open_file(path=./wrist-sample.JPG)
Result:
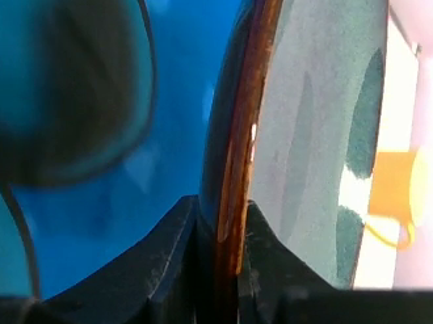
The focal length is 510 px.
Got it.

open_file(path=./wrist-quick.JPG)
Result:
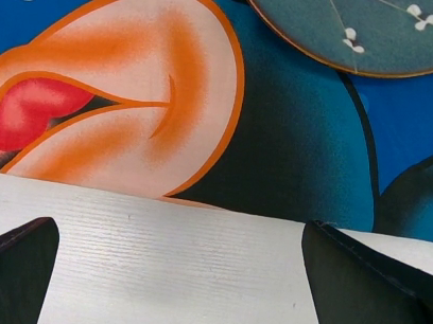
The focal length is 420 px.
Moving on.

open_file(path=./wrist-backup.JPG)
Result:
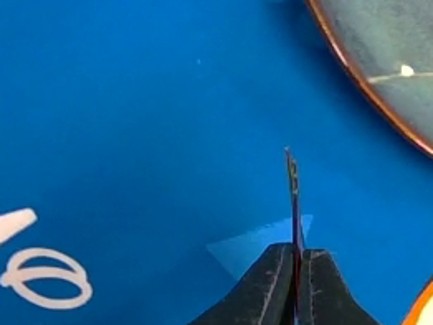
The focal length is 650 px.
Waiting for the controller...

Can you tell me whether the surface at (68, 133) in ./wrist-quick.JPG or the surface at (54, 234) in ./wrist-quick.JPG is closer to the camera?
the surface at (54, 234) in ./wrist-quick.JPG
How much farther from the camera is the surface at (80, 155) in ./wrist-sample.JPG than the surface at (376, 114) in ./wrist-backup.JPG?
6.4 centimeters
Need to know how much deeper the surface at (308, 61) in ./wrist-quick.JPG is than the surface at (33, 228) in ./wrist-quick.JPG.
approx. 15.0 centimeters
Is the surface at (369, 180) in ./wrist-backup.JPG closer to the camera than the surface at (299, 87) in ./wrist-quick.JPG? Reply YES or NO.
YES
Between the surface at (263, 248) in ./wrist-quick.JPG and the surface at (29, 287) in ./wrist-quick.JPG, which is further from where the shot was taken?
the surface at (263, 248) in ./wrist-quick.JPG
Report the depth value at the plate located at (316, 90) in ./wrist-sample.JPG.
approx. 21.5 centimeters
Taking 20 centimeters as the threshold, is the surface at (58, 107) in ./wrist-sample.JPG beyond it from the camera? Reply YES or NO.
YES
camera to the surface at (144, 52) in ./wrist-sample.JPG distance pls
approx. 31.9 centimeters
